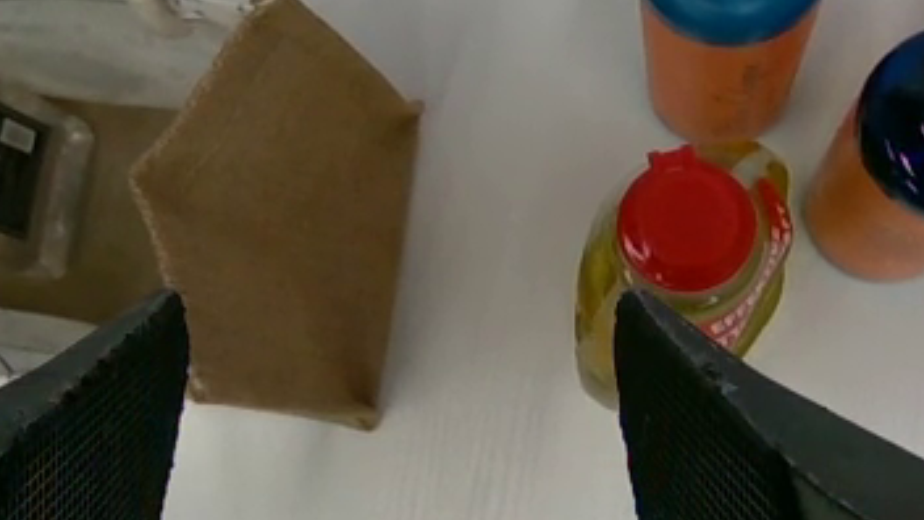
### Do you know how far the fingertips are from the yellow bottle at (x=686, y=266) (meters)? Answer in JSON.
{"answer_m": 0.084}

